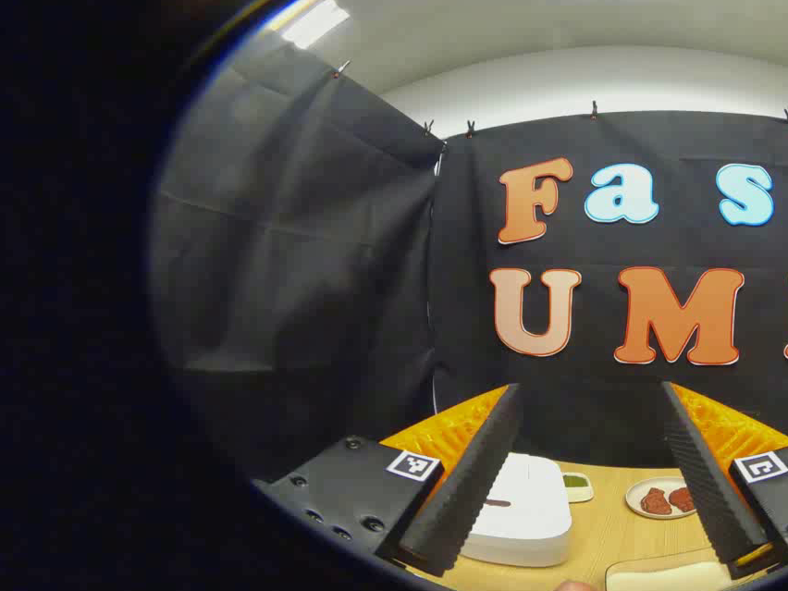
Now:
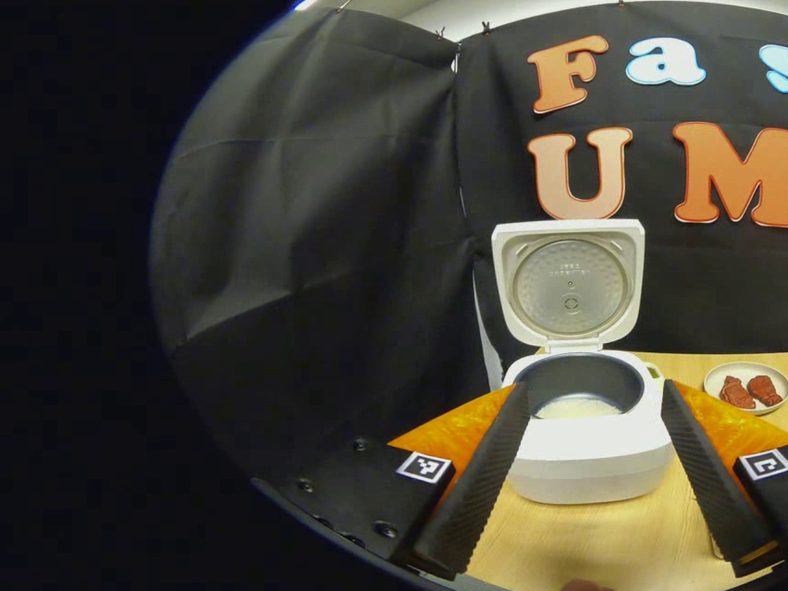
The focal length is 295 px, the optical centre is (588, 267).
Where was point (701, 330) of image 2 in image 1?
[636, 453]
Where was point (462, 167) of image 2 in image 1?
[433, 281]
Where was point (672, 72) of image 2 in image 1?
[627, 208]
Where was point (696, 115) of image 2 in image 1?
[644, 256]
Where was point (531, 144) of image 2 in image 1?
[492, 274]
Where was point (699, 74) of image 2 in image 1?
[652, 210]
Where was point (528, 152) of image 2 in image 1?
[489, 281]
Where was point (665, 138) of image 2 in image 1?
[611, 283]
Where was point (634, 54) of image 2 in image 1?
[595, 184]
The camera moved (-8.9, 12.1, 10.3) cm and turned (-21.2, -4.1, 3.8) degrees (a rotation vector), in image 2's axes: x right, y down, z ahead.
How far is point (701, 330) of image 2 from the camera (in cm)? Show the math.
Match in image 1: (636, 453)
Lens distortion: too large to triangulate
Depth: about 80.3 cm
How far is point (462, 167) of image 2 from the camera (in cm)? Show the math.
Match in image 1: (433, 281)
Lens distortion: too large to triangulate
Depth: about 96.6 cm
